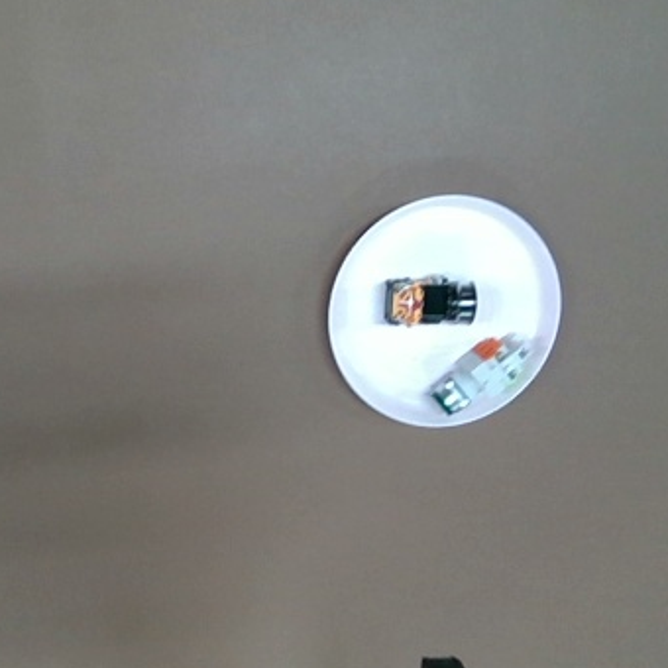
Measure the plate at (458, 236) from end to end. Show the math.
Real size ≈ 18.8 cm
Edge pixels: (359, 396), (530, 225)
Apparent size = √((530 − 359)² + (396 − 225)²) = 242 px
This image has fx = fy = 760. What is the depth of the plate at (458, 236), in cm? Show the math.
Depth = focal length × real size ÷ apparent size = 760 × 18.8 ÷ 242 = 59.0 cm
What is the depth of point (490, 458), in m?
0.653
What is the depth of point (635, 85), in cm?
57.1
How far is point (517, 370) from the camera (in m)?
0.602
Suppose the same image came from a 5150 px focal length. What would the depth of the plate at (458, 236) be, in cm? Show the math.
Depth = focal length × real size ÷ apparent size = 5150 × 18.8 ÷ 242 = 400.1 cm
